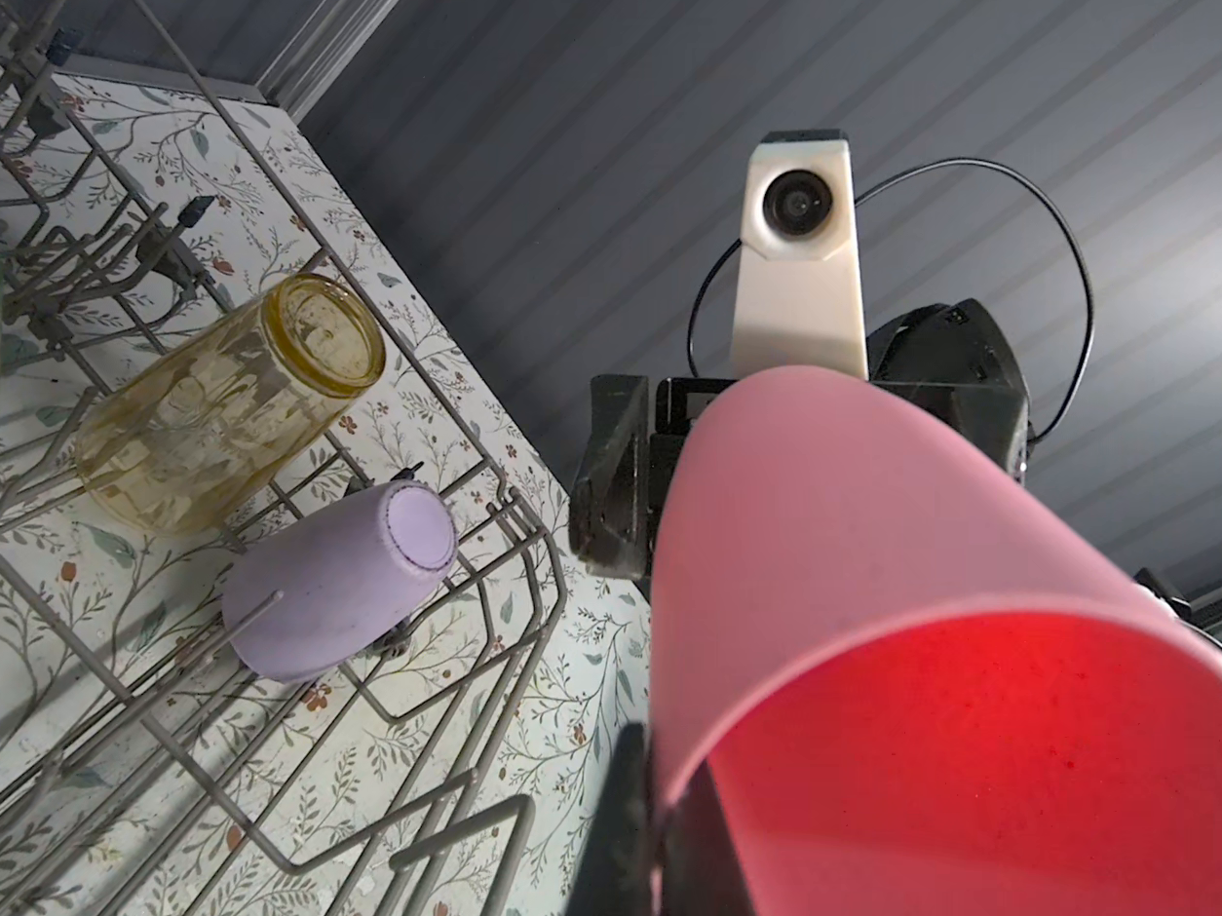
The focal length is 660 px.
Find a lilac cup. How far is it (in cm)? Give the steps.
Pixel: (358, 561)
Edges: (307, 516), (374, 639)
Apparent size = sqrt((374 - 307)^2 + (639 - 516)^2) = 140 px
Physical size ≈ 6.7 cm
Depth = focal length * physical size / apparent size = 660 * 6.7 / 140 = 31.6 cm
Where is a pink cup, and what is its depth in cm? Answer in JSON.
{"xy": [1001, 768], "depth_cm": 10.8}
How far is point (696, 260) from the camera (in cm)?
70.2
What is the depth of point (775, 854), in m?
0.11
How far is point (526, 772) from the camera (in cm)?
49.7
